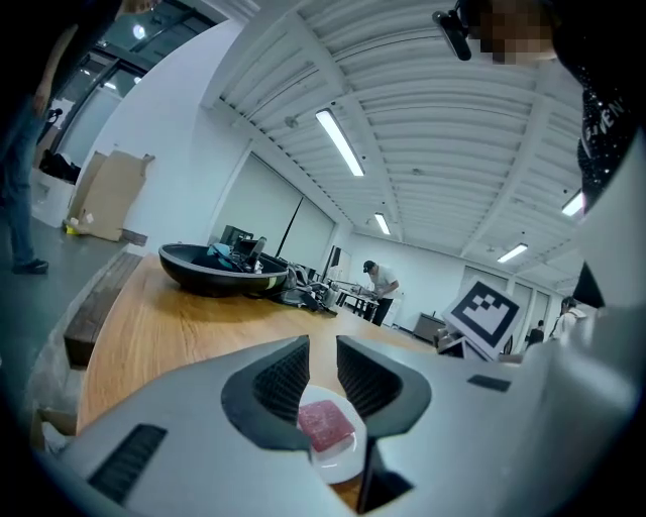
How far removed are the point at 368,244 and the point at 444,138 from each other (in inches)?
150.78

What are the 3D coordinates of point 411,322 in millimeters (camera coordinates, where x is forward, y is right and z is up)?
(3884, 2583, -1819)

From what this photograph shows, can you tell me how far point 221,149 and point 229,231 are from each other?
4.966ft

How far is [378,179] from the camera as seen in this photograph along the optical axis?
2473mm

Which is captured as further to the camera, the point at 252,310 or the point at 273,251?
the point at 273,251

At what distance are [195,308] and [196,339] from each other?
0.408ft

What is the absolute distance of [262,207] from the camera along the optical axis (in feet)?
10.49

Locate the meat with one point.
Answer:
[326, 425]

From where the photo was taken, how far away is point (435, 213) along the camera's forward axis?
2801 mm

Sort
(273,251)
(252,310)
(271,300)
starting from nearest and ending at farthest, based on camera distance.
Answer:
(252,310)
(271,300)
(273,251)

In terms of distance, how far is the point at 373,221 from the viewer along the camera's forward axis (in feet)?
14.65

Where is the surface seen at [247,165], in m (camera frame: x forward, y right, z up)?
(2.625, -1.513, 1.935)

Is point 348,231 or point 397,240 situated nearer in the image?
point 397,240

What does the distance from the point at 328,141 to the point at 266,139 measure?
1.33 meters

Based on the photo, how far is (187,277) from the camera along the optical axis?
11.70 inches

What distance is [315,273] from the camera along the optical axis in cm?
518.4

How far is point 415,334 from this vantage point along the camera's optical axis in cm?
366.1

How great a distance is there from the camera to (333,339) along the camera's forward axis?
1.487ft
